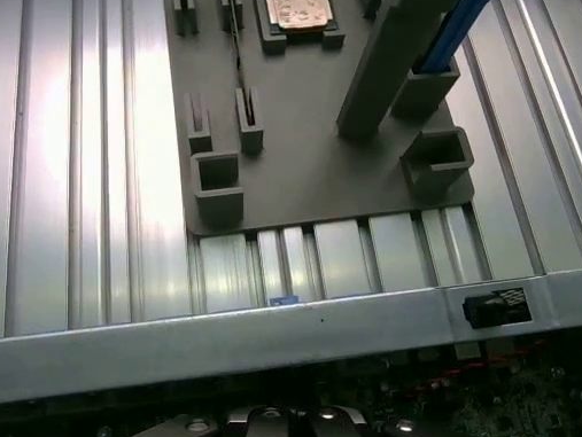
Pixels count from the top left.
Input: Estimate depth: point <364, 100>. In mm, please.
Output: 304 millimeters.
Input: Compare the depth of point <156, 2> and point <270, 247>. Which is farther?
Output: Point <156, 2>.
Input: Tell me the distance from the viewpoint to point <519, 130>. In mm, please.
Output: 370 millimeters.
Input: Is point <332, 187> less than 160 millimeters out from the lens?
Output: Nope.
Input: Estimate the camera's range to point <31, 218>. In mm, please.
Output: 304 millimeters.
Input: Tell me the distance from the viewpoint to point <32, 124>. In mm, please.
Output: 329 millimeters.
